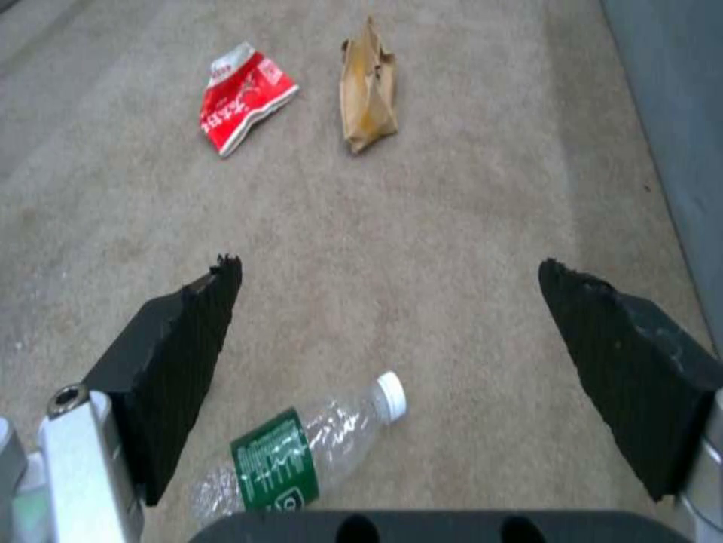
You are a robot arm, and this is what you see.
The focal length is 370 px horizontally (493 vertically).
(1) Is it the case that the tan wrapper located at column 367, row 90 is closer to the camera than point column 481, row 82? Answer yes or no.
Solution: Yes.
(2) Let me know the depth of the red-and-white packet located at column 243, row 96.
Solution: It's roughly 22.7in from the lens.
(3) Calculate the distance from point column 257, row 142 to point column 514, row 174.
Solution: I get 14.7in.
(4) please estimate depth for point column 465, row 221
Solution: I'd say 18.4in.
